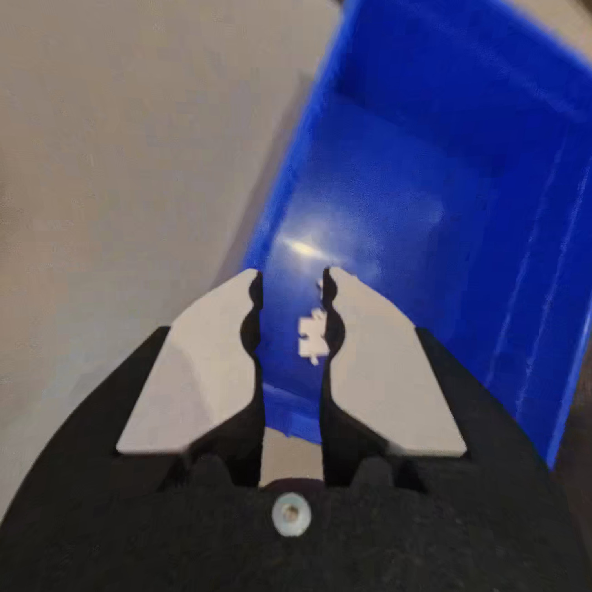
[request] Estimate how far from the lens pixel 350,238 is.
[reply] 27.4cm
[request] Estimate how far from the lens pixel 62,197 is.
[reply] 22.9cm
[request] Estimate how far from the lens pixel 501,347 is.
[reply] 24.4cm
